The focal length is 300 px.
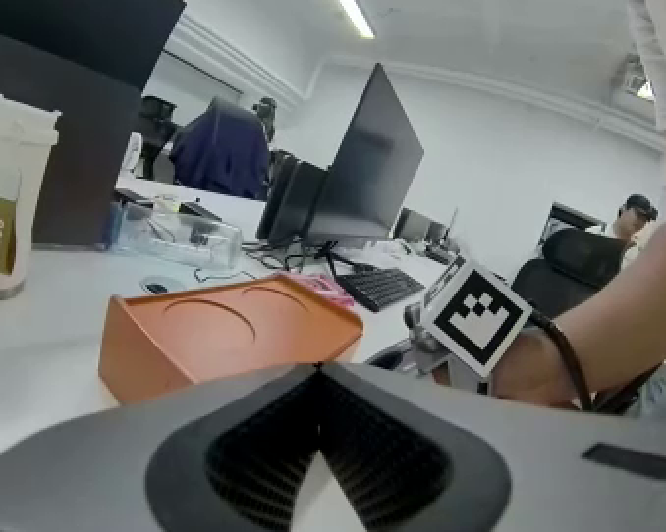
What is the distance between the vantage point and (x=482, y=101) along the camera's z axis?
320.4cm

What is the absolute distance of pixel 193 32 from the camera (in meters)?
2.359

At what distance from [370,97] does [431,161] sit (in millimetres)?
3423

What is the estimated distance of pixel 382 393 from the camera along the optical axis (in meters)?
0.087

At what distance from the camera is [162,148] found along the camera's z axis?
2331mm

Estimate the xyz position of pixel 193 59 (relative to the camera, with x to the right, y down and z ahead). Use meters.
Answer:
(-1.771, -2.574, 2.895)

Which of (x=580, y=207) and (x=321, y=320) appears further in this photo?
(x=580, y=207)

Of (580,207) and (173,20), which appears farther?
(580,207)

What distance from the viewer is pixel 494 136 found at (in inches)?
126.19

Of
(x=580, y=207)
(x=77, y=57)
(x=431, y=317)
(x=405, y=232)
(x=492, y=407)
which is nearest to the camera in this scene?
(x=492, y=407)

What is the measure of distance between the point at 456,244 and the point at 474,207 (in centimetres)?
50.9

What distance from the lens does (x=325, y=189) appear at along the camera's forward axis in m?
0.533

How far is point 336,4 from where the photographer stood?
295.2 centimetres

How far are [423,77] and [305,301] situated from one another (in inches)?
164.76

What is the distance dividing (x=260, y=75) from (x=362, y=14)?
1625 mm

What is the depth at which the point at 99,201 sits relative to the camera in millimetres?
363

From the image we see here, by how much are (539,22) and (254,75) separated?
3.560 m

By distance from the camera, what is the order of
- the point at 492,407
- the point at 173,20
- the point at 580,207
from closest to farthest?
the point at 492,407 → the point at 173,20 → the point at 580,207

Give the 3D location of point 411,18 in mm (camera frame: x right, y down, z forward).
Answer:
(1070, -3095, 2877)

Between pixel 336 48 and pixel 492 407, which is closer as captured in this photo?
pixel 492 407

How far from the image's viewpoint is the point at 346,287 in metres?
0.713

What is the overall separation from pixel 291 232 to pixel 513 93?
12.067 feet

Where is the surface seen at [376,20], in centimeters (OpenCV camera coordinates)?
(64.5, -327.5, 310.5)
